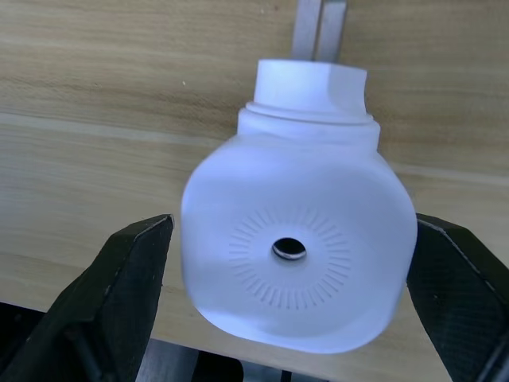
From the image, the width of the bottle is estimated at 5.6 cm.
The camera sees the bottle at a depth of 7.3 cm.
